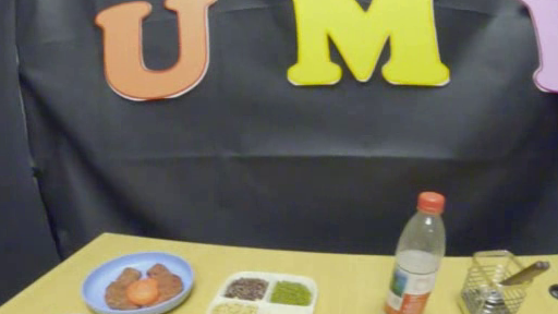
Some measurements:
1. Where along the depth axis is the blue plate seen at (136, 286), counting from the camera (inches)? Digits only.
20.1
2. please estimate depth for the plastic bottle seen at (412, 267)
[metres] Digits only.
0.404
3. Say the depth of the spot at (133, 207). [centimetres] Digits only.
84.7
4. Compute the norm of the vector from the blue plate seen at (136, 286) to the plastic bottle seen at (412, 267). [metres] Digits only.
0.430
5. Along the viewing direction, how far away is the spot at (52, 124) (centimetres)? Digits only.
82.4
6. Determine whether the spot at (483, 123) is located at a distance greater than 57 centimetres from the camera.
Yep
